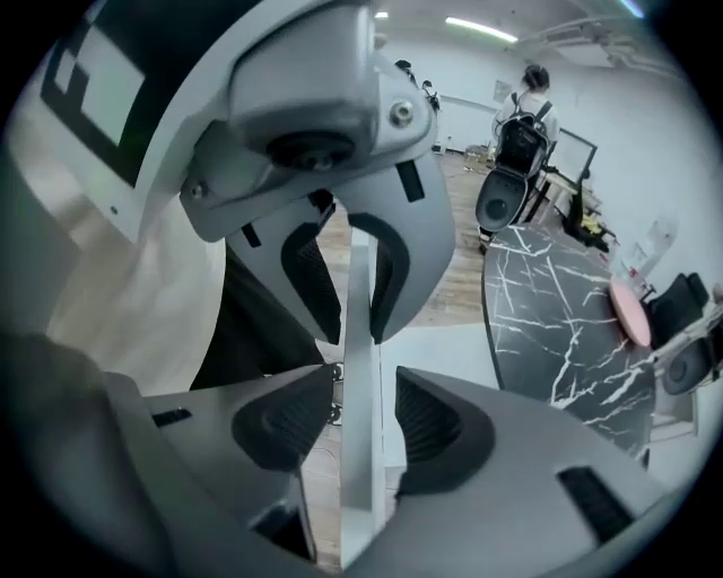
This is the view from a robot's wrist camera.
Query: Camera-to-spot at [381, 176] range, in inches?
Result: 2.5 inches
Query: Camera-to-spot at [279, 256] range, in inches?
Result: 3.4 inches
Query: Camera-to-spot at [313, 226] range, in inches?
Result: 3.0 inches
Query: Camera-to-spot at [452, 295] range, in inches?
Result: 42.9 inches
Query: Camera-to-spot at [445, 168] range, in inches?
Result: 104.9 inches
